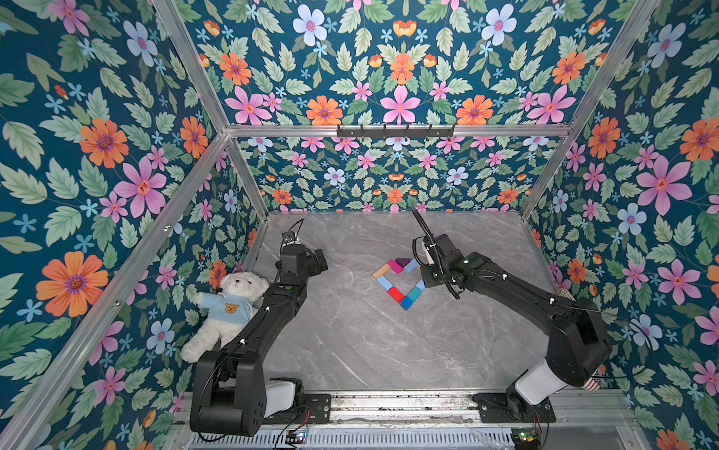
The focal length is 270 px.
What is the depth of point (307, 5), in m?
0.695
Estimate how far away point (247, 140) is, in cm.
99.1
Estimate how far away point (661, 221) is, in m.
0.669
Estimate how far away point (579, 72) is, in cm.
82.4
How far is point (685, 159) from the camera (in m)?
0.616
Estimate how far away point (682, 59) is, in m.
0.620
